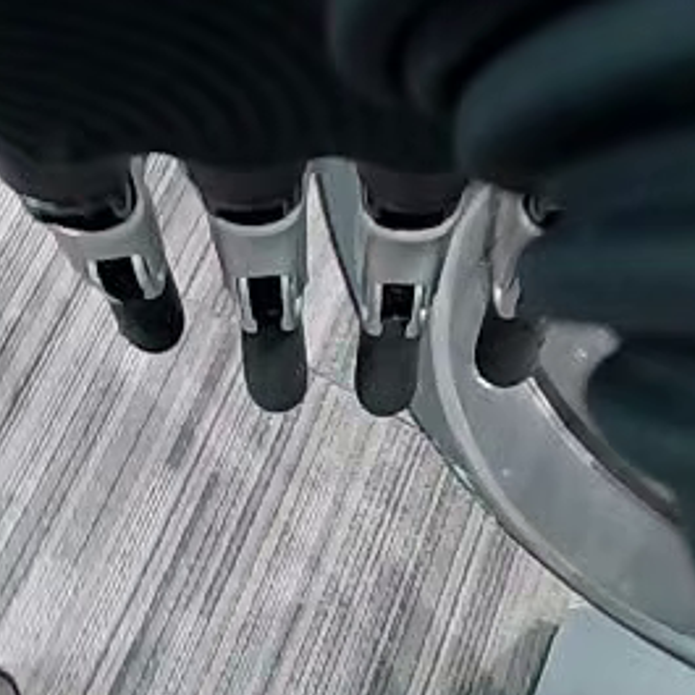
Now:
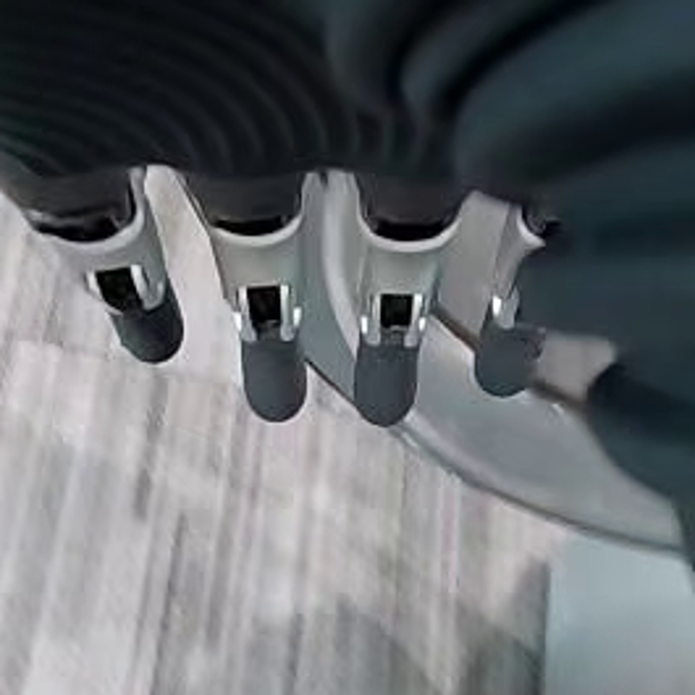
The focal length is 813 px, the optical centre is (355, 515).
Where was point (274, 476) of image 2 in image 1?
[315, 460]
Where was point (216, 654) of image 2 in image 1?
[209, 621]
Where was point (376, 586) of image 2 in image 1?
[381, 597]
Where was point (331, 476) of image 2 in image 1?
[372, 476]
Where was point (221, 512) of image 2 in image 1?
[254, 483]
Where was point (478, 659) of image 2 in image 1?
out of view
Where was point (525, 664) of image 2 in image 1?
out of view
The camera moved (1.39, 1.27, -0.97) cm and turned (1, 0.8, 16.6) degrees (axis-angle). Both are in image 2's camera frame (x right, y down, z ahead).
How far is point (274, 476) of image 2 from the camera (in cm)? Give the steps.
In image 1: (315, 460)
Lens distortion: small
With the camera's turn undone = (315, 460) rotated by (-1, -0.8, -16.6) degrees = (292, 489)
Shift in x = 292 - 274 = 18 px
Pixels from centre = 292 - 355 = -63 px
Depth = (focal length · move right - pixels from centre · move ahead) / shift = (813 · 1.39 - (-63) · (-0.97)) / 18 = (1130.07 - 61.11) / 18 = 1068.96 / 18 = 59.4 cm
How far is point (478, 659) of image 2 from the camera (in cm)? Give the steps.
In image 1: out of view, so can't triangulate
Depth by eye ≈ 59.8 cm
